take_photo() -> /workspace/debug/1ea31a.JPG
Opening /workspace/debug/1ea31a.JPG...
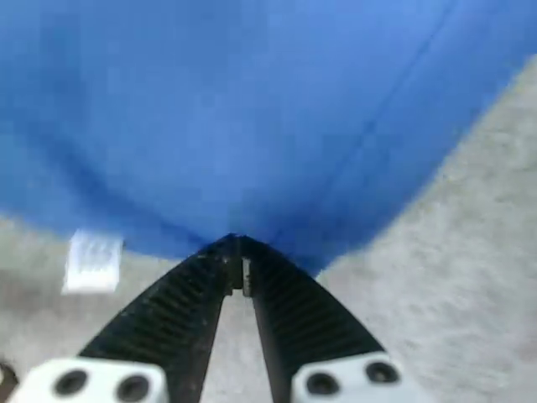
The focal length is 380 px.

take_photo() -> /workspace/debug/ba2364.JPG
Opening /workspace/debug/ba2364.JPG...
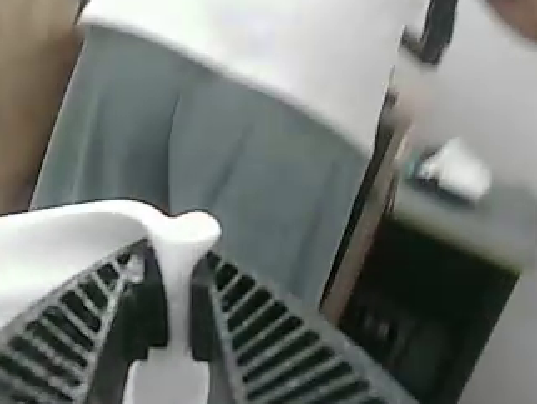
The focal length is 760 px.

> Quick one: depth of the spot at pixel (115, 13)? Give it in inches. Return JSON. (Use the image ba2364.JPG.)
{"value_in": 29.3}
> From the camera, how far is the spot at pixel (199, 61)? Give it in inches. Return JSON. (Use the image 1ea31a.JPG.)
{"value_in": 4.5}
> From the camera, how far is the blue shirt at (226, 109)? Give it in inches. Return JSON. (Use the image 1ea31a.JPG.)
{"value_in": 4.9}
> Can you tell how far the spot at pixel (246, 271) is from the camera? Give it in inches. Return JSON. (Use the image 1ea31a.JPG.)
{"value_in": 4.9}
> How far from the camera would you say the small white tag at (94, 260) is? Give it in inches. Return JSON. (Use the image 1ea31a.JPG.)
{"value_in": 6.2}
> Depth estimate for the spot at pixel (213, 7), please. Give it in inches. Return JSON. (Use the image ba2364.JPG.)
{"value_in": 28.3}
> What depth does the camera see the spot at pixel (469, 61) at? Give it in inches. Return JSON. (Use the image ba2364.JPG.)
{"value_in": 73.7}
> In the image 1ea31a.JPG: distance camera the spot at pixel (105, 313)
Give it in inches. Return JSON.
{"value_in": 7.5}
